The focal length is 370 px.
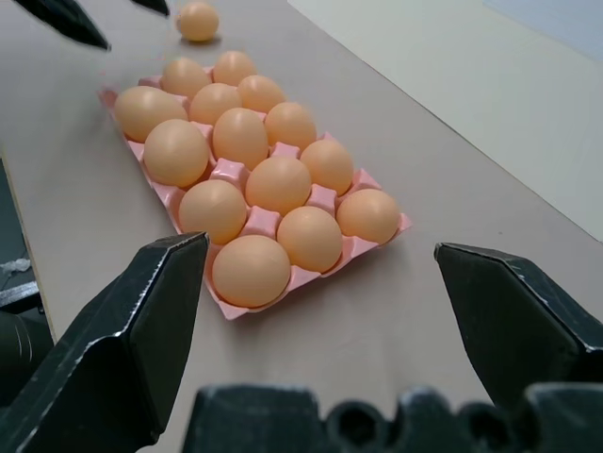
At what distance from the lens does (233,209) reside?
0.219 m

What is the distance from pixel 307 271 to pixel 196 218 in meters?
0.071

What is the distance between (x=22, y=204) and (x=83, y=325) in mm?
263

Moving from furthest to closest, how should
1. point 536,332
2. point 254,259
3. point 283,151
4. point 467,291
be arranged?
point 283,151 > point 254,259 > point 467,291 > point 536,332

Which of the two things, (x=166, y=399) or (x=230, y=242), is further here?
(x=230, y=242)

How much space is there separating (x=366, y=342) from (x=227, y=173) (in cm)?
13.6

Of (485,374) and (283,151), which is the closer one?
(485,374)

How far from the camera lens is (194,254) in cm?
8.9

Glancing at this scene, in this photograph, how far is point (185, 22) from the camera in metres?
0.399

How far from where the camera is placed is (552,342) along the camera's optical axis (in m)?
0.061

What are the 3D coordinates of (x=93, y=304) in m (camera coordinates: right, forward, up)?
(-0.034, 0.062, -0.013)

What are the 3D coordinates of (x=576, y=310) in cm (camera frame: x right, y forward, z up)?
(4.8, 6.3, -1.4)

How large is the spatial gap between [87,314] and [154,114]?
22.8 cm

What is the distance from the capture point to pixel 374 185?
0.261 metres

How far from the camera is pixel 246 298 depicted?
197 millimetres

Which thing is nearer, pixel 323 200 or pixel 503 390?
pixel 503 390

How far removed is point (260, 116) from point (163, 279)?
24.1 cm

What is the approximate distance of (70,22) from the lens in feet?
0.852

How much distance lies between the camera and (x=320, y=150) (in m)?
0.250

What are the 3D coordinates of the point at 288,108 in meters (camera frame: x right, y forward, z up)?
(-0.006, 0.271, 0.086)

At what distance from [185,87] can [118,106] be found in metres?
0.060

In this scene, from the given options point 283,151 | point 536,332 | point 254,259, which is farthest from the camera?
point 283,151

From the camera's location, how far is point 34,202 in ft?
0.868
